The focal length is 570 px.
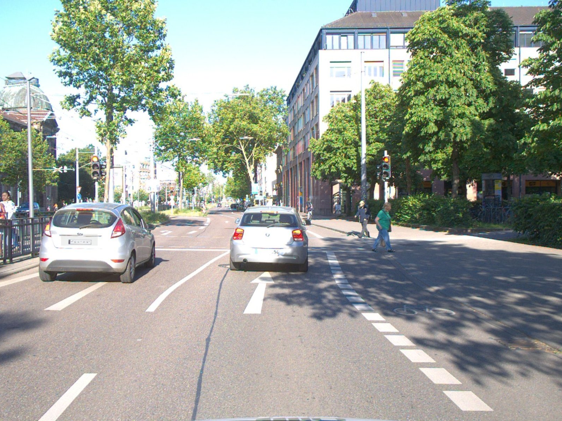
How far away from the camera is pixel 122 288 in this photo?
10.1 meters

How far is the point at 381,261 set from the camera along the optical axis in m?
15.1

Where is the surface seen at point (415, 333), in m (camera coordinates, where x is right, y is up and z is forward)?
(1.66, -1.45, 7.05)

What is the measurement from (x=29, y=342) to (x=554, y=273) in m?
10.2

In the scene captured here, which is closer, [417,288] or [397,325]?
[397,325]

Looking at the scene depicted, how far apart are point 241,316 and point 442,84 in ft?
75.9

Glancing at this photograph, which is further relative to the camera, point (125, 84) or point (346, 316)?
point (125, 84)

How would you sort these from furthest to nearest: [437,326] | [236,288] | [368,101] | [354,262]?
1. [368,101]
2. [354,262]
3. [236,288]
4. [437,326]

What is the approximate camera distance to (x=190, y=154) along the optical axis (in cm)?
7117

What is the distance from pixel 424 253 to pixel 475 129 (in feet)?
39.0

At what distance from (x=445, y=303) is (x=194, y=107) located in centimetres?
6397

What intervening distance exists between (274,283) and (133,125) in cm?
1860

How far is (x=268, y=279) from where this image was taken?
11.5m

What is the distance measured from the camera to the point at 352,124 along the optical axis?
4431cm

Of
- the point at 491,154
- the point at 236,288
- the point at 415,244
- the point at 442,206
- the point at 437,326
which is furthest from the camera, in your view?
the point at 491,154

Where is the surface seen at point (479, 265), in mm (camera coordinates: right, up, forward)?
(4742, -1250, 13649)

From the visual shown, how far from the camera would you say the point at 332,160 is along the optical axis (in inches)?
1733

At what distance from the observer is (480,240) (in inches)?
834

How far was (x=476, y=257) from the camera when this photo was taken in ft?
50.8

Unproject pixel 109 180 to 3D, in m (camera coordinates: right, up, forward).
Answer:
(-8.30, 1.38, 27.35)

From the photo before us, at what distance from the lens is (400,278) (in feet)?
39.0

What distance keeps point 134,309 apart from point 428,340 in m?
4.20

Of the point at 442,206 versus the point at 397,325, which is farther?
the point at 442,206
